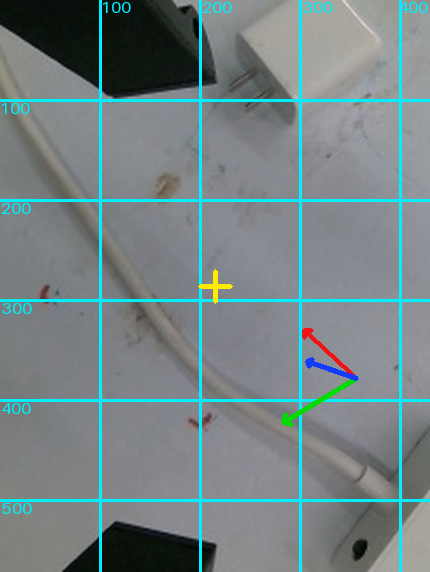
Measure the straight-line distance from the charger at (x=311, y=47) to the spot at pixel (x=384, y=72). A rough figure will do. 5 centimetres
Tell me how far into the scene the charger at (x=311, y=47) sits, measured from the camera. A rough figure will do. 20 centimetres
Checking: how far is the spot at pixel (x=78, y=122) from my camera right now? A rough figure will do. 23 centimetres
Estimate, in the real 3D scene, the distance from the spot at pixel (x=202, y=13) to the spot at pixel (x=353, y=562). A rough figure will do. 27 centimetres
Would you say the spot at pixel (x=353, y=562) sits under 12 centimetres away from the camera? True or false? false
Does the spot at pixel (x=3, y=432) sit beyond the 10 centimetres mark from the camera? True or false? true
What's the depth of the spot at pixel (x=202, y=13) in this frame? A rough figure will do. 23 centimetres
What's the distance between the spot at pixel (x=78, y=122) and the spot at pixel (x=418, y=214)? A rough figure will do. 17 centimetres
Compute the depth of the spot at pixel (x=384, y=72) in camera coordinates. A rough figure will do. 22 centimetres
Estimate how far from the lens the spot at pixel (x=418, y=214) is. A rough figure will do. 22 centimetres
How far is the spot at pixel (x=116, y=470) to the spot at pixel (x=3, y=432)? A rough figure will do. 6 centimetres
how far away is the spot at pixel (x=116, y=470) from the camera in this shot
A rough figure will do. 22 centimetres
